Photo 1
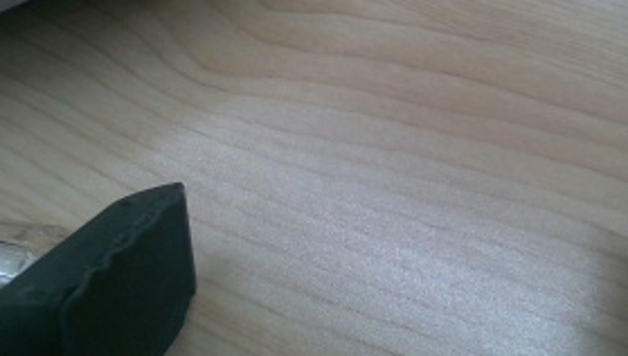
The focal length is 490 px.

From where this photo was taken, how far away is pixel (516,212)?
4.0 in
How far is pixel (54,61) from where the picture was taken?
5.3 in
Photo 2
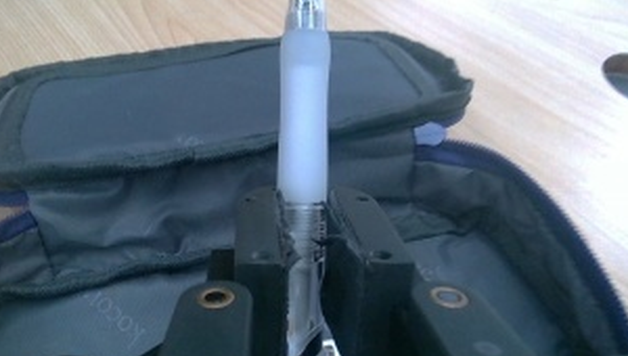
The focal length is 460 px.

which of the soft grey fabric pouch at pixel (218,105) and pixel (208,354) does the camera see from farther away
The soft grey fabric pouch at pixel (218,105)
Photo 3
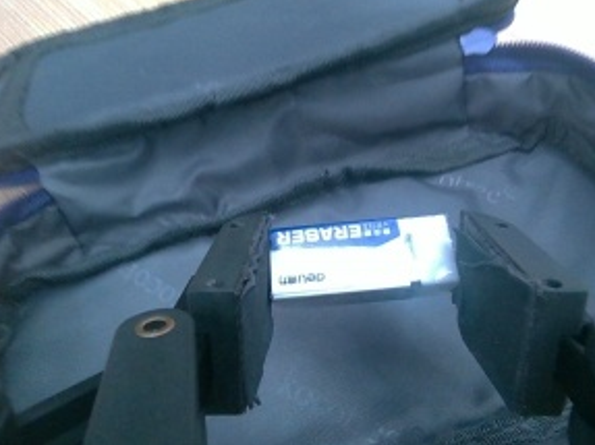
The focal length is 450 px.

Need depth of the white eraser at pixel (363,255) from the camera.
3.6 in
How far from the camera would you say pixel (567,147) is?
6.2 in
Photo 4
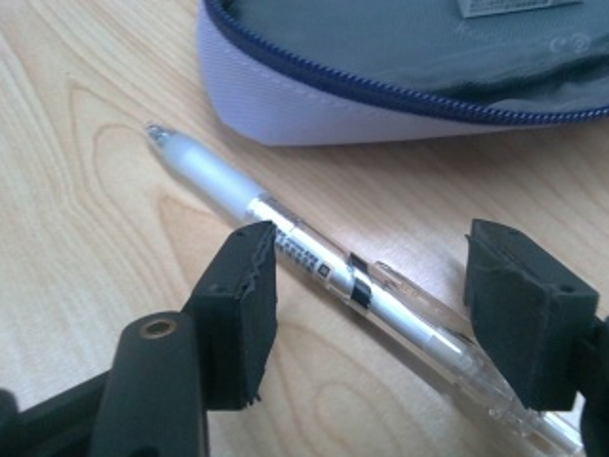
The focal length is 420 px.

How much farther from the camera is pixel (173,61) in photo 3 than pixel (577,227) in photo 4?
2.7 in
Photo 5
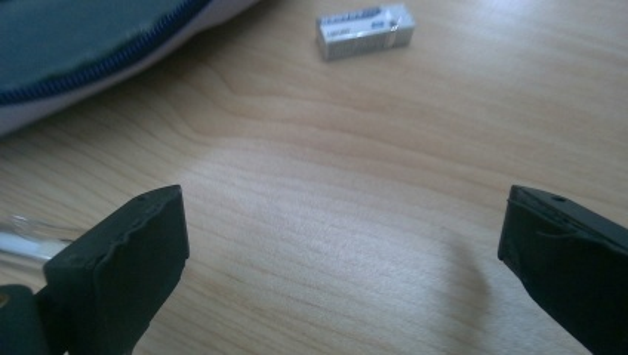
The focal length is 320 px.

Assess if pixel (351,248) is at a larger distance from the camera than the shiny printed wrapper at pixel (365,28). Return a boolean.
False
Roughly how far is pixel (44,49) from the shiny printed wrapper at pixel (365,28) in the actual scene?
5.9 in
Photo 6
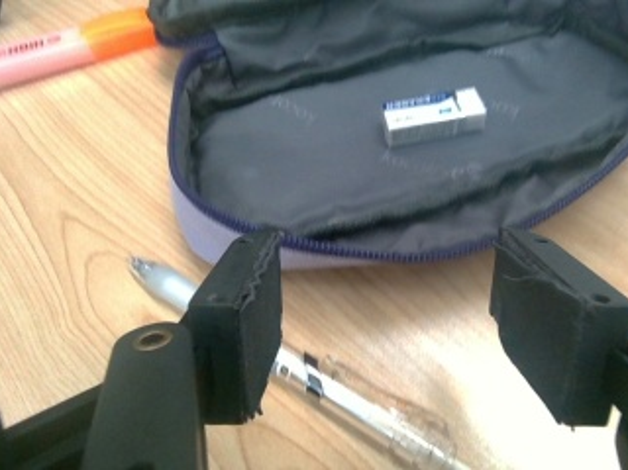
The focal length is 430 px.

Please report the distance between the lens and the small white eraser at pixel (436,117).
7.0 in
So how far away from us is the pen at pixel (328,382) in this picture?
5.7 in
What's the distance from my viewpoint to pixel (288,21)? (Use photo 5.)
6.5 in
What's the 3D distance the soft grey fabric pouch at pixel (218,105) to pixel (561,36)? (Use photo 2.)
9.2 in
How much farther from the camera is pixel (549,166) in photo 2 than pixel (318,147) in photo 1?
4.9 in
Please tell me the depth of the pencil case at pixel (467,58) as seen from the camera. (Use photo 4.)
5.1 in
